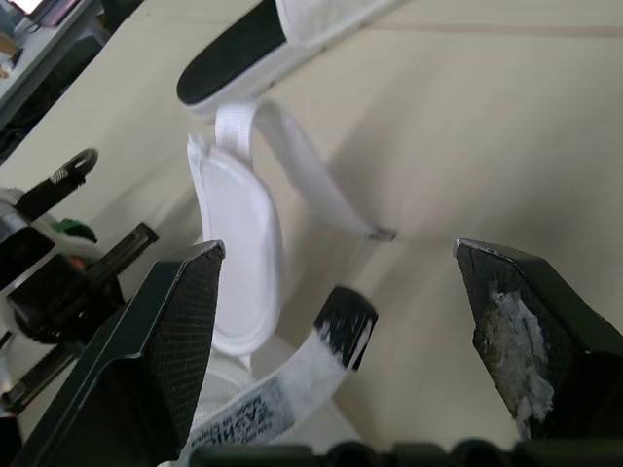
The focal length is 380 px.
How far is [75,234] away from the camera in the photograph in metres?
0.245

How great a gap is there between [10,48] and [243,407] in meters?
1.554

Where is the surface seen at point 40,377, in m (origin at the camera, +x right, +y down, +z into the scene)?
(-0.153, 0.080, 0.210)

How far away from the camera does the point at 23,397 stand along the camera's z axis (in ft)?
0.666

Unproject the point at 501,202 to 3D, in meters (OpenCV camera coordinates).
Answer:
(0.080, -0.014, 0.161)

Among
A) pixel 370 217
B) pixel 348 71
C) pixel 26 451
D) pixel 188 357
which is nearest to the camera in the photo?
pixel 26 451

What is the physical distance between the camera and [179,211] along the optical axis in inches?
11.05

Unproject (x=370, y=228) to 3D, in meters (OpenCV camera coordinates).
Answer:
(0.028, -0.003, 0.189)

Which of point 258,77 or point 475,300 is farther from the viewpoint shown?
point 258,77

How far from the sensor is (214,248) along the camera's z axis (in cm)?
10.3

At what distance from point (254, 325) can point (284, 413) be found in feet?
0.093

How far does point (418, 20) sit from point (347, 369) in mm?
229

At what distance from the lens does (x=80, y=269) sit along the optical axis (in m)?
0.210

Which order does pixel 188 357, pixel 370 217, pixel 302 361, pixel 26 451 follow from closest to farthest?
pixel 26 451 → pixel 188 357 → pixel 302 361 → pixel 370 217

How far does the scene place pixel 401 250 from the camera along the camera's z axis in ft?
0.573

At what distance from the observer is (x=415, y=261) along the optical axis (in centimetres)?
16.9

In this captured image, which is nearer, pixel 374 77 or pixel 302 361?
pixel 302 361

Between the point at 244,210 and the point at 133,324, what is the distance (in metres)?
0.064

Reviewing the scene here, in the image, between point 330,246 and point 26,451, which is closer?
point 26,451

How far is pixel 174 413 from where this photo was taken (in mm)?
68

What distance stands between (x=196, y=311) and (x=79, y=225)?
0.214 m

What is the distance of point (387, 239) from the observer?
18.1 cm

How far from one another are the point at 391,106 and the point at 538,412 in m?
0.187
